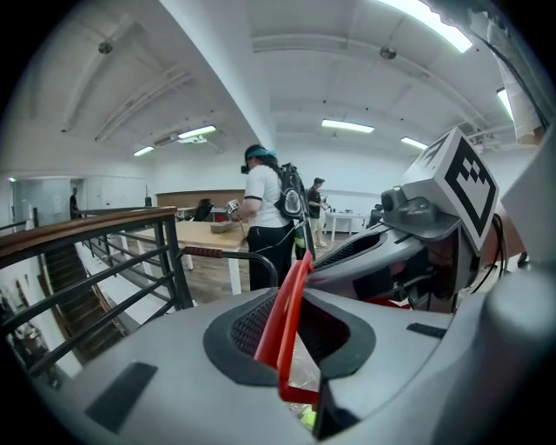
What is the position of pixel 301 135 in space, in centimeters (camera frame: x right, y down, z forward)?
(55.0, -264.9, 352.6)

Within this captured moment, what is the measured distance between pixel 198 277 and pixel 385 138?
5.66 metres

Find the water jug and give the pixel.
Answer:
(297,373)

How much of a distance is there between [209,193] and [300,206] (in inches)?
177.48

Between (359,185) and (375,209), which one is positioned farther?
(359,185)

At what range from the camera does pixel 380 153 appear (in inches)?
136.81

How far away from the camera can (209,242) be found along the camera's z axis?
857 millimetres

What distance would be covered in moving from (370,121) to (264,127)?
2.71 m

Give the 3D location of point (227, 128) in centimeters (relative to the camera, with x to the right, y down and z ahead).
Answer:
(-161.4, -276.2, 318.7)

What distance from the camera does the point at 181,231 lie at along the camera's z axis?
3.633 feet

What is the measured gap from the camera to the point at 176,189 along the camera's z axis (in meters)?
4.39

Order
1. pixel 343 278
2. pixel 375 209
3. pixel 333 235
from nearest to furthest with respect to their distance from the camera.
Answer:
pixel 343 278, pixel 375 209, pixel 333 235

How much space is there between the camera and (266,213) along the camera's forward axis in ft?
2.88

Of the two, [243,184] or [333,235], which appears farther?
[243,184]

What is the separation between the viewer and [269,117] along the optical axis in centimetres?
259.2

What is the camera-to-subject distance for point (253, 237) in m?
0.88

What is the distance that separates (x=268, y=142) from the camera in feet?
9.02

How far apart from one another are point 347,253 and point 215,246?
89.6 centimetres
